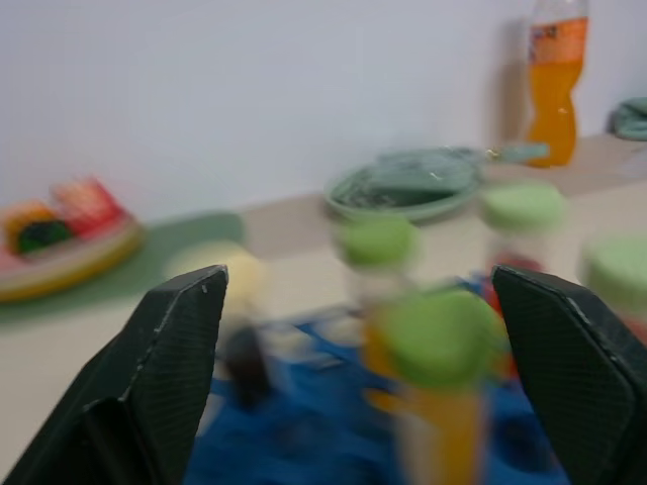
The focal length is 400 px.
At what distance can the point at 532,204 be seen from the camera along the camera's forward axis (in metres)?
0.177

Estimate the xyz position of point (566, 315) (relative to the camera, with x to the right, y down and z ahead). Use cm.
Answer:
(4.3, 1.3, 7.0)

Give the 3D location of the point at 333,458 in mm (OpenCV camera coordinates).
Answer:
(4, 90, 167)

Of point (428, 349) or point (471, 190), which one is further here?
point (471, 190)

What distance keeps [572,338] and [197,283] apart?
0.233 feet

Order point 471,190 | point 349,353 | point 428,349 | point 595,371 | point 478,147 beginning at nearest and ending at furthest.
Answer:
point 595,371
point 428,349
point 349,353
point 471,190
point 478,147

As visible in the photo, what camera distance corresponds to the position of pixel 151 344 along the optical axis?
0.063 m

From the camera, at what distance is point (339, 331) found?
23.9cm

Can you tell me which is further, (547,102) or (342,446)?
(547,102)

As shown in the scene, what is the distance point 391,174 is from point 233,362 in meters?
0.368

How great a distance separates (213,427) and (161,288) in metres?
0.142

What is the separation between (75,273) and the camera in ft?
1.470

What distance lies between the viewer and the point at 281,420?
19.0 centimetres

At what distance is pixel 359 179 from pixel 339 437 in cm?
41.7

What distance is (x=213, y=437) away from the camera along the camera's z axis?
188 mm

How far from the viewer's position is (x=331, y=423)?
0.603 feet

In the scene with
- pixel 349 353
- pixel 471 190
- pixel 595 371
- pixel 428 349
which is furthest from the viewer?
pixel 471 190

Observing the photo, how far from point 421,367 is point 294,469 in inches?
3.75

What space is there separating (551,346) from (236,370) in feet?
0.473

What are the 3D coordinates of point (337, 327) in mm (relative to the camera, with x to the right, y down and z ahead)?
(9, 50, 243)

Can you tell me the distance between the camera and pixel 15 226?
0.485m

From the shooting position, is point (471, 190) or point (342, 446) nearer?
point (342, 446)

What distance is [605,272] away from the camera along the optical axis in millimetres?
128
